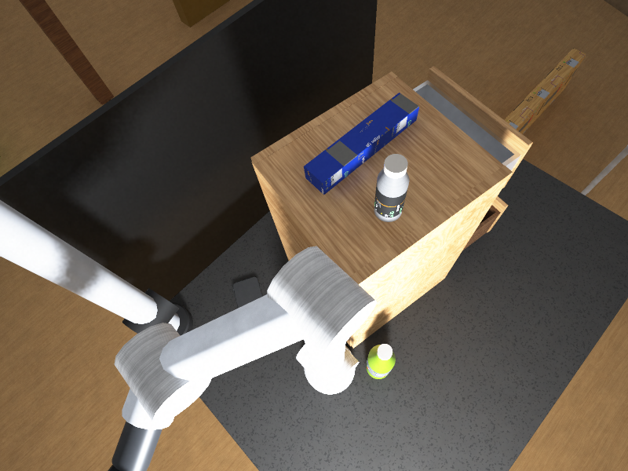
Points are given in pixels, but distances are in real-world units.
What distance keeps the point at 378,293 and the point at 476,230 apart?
1.406 ft

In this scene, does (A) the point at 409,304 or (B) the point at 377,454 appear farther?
(A) the point at 409,304

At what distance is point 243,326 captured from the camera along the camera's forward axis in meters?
0.509

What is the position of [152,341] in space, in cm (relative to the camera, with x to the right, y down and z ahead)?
(-23.4, 15.4, 56.9)

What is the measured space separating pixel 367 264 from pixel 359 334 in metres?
0.380

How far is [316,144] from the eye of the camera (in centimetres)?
68.3

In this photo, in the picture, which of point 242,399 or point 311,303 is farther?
point 242,399

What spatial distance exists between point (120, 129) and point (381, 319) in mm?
734

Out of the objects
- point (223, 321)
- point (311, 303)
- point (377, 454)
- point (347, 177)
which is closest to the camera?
point (311, 303)

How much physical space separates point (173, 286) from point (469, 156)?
3.592 feet

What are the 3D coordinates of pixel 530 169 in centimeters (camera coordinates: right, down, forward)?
(66.5, -20.1, 120.6)

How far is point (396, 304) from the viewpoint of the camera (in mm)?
919

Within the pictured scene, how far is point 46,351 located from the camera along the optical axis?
2037 millimetres

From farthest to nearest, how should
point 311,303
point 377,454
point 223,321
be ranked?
point 377,454 > point 223,321 > point 311,303

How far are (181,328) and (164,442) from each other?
1087 mm

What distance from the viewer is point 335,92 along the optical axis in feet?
4.497

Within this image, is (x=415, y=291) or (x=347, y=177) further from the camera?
(x=415, y=291)

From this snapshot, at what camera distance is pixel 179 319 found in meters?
1.053

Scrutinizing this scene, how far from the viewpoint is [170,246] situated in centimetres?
122.8

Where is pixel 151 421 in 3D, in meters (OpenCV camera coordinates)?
(-0.229, 0.264, 0.555)

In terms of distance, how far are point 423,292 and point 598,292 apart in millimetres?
458

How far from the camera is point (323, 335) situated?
0.458 meters

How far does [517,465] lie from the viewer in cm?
165.1
